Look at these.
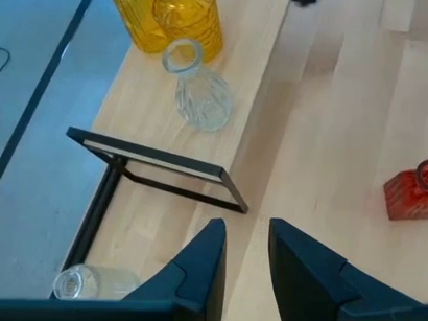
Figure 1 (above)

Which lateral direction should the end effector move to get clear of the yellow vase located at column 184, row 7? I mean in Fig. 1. right
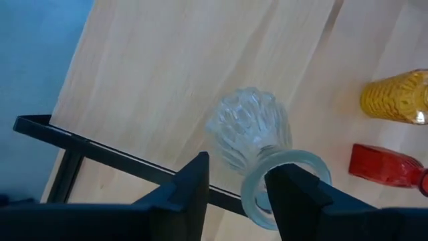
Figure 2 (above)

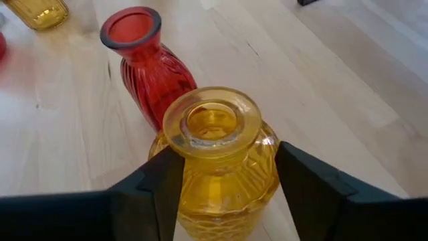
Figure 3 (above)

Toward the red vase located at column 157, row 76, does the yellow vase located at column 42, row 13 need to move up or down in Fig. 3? down
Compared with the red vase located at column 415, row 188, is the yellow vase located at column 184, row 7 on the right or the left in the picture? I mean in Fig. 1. left
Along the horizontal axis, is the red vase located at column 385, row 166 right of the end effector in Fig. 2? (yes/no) yes
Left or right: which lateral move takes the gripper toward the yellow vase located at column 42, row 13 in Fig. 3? left
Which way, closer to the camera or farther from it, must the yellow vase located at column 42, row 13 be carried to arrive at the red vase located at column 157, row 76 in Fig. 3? closer
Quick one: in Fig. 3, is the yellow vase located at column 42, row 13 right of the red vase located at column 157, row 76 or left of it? left
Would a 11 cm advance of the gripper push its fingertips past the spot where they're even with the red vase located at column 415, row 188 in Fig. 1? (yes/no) no
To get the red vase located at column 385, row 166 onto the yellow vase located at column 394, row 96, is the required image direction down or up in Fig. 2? up
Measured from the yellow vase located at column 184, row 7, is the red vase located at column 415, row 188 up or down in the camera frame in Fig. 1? down
